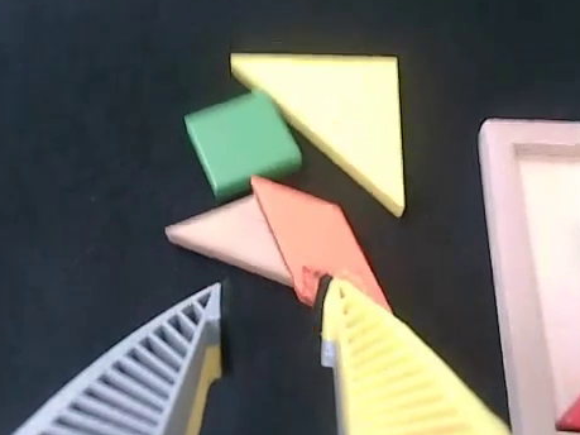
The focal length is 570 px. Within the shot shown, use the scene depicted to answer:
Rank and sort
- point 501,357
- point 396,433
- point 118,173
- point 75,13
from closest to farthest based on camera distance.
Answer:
point 396,433, point 501,357, point 118,173, point 75,13

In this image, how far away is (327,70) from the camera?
0.734 ft

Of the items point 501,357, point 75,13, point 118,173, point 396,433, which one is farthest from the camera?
point 75,13

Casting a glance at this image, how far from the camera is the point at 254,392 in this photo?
17.4 centimetres

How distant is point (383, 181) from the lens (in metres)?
0.20

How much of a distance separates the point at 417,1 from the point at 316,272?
0.14 m

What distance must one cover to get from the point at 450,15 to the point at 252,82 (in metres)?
0.09

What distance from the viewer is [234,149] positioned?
208 mm

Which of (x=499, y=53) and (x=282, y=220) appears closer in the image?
(x=282, y=220)

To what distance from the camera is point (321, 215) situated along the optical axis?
195 mm

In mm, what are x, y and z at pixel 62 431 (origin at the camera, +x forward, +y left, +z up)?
(83, 33, -31)

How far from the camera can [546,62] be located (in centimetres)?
23.0

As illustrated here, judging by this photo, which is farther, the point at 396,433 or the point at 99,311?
the point at 99,311

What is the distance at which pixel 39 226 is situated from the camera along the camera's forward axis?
202 mm

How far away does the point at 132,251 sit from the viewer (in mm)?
197

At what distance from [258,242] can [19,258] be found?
84 mm

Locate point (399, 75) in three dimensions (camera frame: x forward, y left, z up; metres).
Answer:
(0.229, -0.044, 0.057)

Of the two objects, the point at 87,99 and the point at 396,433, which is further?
the point at 87,99

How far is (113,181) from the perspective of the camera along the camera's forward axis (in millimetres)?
210

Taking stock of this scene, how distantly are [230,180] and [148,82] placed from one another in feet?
0.21

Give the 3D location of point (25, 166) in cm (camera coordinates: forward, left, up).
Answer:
(21.5, 10.1, 1.9)

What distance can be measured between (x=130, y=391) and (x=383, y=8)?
0.673 ft

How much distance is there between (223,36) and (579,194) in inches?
5.99
